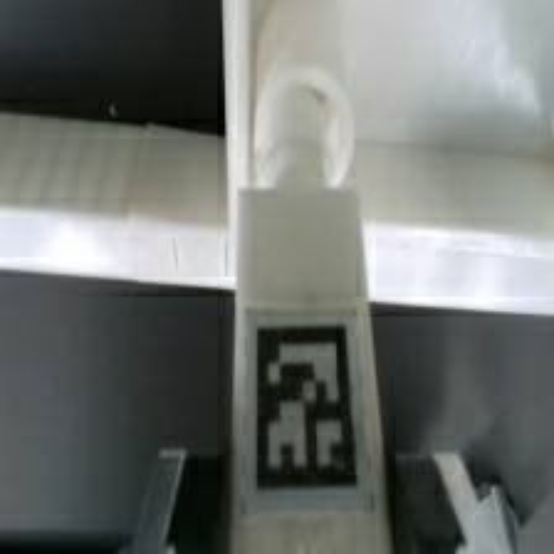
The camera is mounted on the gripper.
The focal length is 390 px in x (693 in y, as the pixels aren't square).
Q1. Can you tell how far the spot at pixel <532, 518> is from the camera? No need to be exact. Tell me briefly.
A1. Approximately 347 millimeters.

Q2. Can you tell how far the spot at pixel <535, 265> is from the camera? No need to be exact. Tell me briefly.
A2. Approximately 154 millimeters.

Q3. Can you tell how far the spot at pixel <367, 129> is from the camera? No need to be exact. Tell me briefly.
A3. Approximately 157 millimeters.

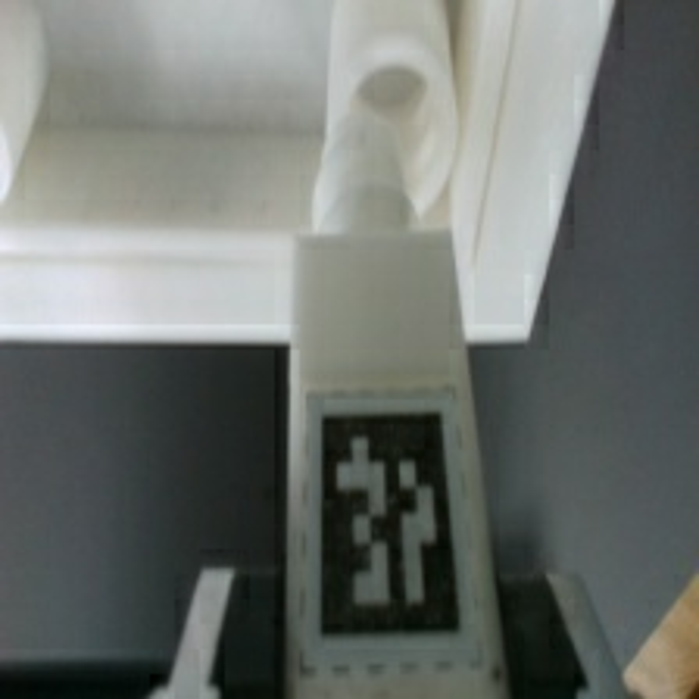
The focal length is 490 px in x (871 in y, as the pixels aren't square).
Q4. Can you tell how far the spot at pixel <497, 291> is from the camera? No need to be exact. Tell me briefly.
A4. Approximately 149 millimeters.

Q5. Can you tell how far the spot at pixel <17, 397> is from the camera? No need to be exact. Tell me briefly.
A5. Approximately 226 millimeters.

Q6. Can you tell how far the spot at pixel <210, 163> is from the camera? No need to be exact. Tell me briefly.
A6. Approximately 150 millimeters.

